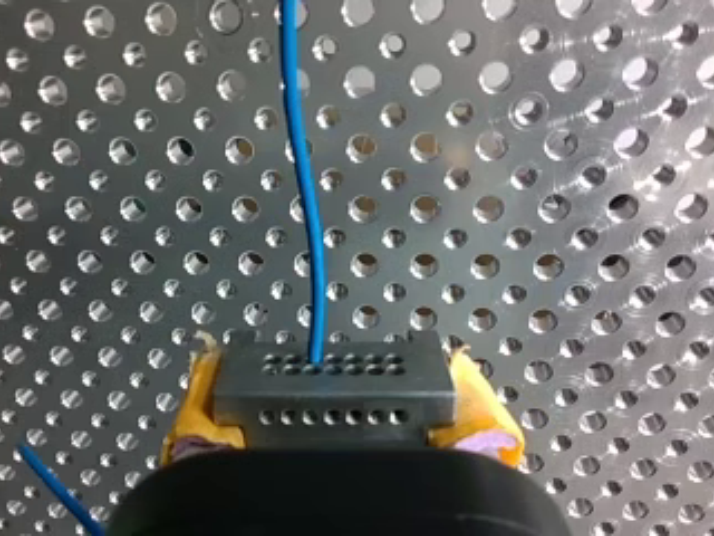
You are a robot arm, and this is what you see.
For this image, determine the depth of pixel (451, 157). Answer in cm.
Answer:
about 21.4 cm
Where along the depth axis is pixel (695, 481), counting from the camera? Answer in cm.
Answer:
about 25.3 cm
Guess how far pixel (186, 222) is from the lens. Answer in cm.
Answer:
about 23.0 cm
